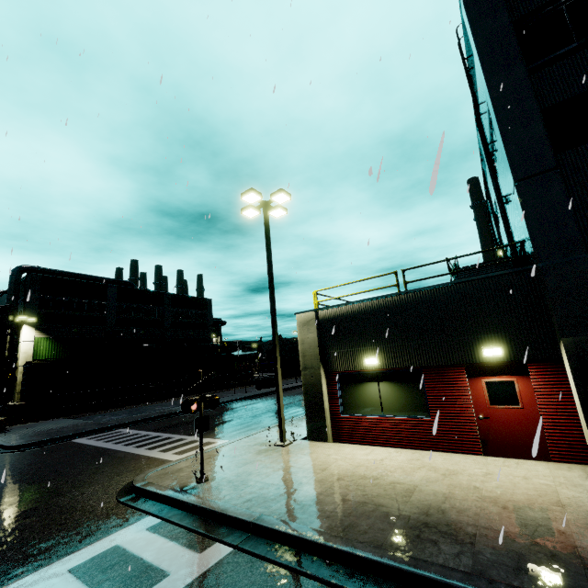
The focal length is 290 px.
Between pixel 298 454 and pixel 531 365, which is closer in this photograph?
pixel 531 365

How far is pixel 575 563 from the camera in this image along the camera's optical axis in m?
3.99

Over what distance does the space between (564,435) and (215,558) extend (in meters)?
8.49

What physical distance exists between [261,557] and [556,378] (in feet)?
26.5

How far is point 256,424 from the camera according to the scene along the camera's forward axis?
16.5 m

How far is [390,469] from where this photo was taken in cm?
772

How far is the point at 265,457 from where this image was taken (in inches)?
379

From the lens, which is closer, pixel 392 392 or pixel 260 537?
pixel 260 537

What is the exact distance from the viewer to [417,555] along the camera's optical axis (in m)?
4.43

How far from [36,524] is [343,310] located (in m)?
10.4

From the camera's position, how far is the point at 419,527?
5.11 metres

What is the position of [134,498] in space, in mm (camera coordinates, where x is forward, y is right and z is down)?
(7883, -4274, 5481)

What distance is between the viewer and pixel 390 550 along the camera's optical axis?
14.9 feet

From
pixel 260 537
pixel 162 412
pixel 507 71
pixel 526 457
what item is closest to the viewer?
pixel 260 537

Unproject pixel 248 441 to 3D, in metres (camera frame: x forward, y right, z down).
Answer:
(11.89, -1.84, 5.96)

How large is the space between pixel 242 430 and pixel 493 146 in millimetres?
19018

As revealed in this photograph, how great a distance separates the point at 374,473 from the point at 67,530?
7295 mm

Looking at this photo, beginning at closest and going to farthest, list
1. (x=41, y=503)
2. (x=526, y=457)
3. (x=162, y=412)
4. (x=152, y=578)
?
1. (x=152, y=578)
2. (x=526, y=457)
3. (x=41, y=503)
4. (x=162, y=412)

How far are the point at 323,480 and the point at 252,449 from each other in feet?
13.4

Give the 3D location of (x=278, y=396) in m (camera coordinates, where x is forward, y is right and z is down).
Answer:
(11.27, -0.58, 3.93)

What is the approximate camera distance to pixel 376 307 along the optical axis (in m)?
10.5

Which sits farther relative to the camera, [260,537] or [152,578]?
[260,537]

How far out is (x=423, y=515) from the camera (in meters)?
5.46
